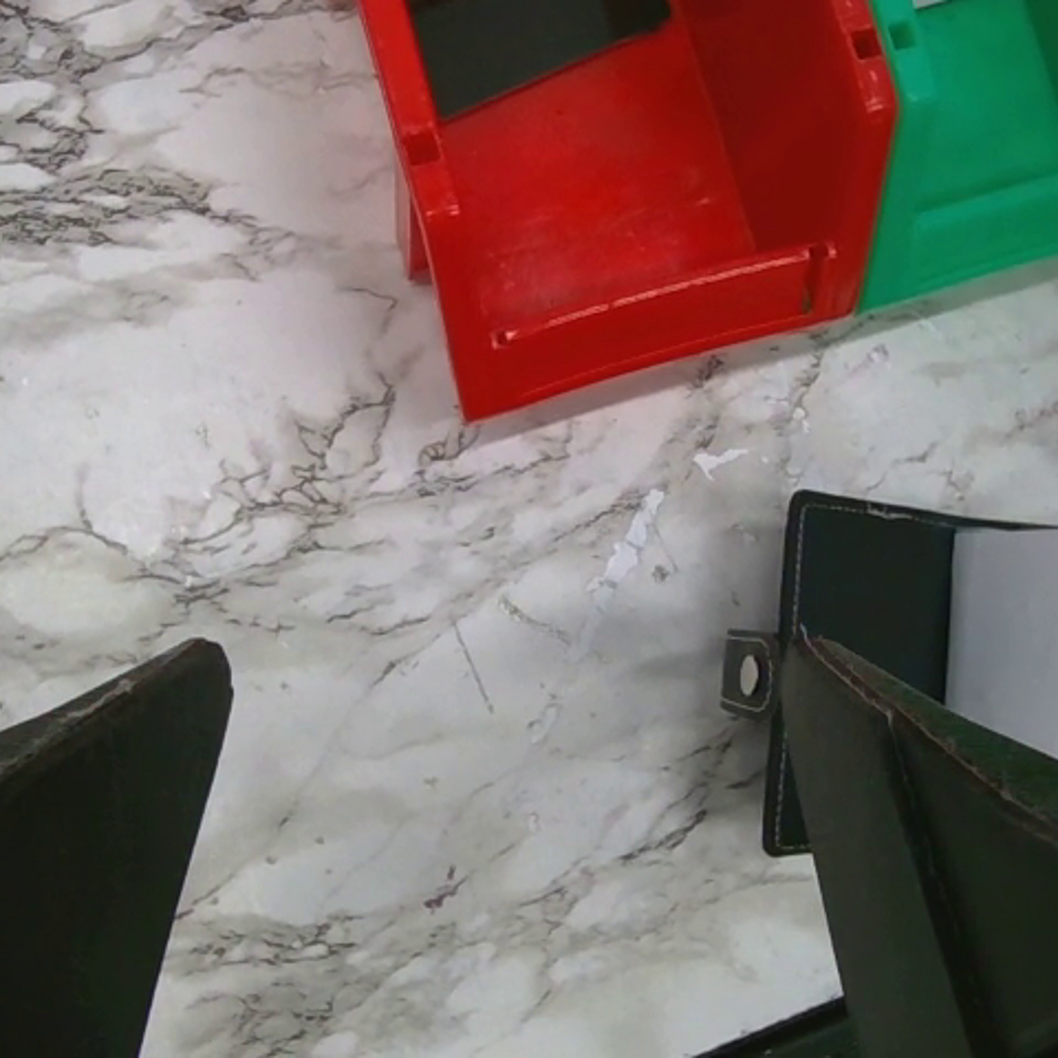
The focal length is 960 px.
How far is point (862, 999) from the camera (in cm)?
11.5
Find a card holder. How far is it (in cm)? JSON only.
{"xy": [867, 567], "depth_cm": 28.0}
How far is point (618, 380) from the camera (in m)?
0.298
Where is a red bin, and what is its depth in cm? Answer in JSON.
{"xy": [640, 219], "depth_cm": 30.0}
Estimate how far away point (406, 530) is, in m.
0.286
